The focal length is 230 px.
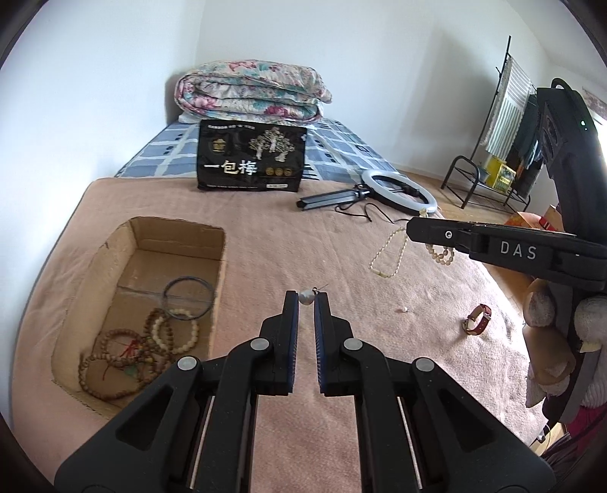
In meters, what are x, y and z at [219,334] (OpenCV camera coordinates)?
(-0.102, 0.114, 0.250)

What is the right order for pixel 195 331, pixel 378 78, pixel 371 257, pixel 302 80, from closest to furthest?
1. pixel 195 331
2. pixel 371 257
3. pixel 302 80
4. pixel 378 78

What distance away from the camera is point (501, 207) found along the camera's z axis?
2.056 meters

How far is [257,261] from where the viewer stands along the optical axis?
1.166 feet

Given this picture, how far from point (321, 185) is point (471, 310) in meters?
0.451

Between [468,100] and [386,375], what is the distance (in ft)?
8.014

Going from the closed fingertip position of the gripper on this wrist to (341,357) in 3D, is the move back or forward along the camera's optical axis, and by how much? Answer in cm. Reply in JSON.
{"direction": "back", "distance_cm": 5.6}

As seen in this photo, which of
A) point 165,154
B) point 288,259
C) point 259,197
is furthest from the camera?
point 165,154

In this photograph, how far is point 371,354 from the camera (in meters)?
0.072

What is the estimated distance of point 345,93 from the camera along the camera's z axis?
1.392 metres

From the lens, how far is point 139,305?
0.787ft

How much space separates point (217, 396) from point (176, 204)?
1.465ft

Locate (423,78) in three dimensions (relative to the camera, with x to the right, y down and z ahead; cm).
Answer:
(94.4, -127.3, 134.7)

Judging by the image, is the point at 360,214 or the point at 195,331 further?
the point at 360,214

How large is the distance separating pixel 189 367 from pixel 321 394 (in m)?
0.211

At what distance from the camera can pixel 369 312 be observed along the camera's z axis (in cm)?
32.1

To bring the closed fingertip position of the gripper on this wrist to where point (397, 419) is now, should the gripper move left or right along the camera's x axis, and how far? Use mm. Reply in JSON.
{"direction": "right", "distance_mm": 24}

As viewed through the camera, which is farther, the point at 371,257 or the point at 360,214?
the point at 360,214

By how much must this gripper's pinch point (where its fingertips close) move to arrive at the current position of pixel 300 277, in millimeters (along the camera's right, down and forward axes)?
(-6, 23, 216)

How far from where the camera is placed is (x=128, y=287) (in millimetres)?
251

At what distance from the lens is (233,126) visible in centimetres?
42.6

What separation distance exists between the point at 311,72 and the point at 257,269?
39.25 inches

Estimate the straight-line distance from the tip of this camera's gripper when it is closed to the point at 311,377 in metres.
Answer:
0.159

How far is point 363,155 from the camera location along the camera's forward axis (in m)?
0.957

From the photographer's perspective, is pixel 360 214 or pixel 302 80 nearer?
pixel 360 214

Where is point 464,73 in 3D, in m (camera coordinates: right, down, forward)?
(1.422, -1.464, 1.298)

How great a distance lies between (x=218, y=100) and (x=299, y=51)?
0.725m
